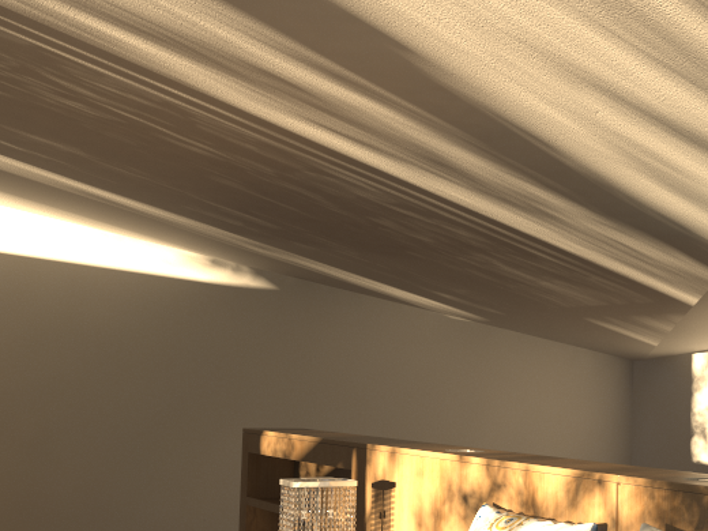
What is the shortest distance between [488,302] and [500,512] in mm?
3963

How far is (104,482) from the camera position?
7.28m

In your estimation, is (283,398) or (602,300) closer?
(602,300)

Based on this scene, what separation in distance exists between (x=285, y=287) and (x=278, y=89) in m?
4.00

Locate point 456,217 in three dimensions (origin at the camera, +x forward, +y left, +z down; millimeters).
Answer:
(5277, -453, -212)

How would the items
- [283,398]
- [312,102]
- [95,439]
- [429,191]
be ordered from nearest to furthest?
[312,102] → [429,191] → [95,439] → [283,398]

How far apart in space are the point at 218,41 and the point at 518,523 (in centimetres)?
164

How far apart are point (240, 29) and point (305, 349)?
460 cm

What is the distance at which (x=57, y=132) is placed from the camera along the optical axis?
510cm

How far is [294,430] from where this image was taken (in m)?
5.61

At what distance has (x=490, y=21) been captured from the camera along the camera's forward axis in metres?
3.02

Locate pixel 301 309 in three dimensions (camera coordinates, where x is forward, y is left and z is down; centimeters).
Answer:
(789, 33, 29)

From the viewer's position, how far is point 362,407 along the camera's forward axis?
803 cm

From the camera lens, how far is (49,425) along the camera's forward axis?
717 cm

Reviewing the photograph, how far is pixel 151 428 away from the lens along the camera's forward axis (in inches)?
292

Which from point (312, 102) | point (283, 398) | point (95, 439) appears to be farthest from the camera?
point (283, 398)

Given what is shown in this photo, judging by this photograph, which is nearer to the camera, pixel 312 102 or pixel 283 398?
pixel 312 102

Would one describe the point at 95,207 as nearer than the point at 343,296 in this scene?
Yes

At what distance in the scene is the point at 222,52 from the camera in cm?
368

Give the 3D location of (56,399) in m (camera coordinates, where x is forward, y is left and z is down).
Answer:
(7.20, 1.72, 0.78)

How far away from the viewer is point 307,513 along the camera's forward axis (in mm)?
4140

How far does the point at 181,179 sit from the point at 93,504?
2.58m

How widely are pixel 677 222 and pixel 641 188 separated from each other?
0.46m
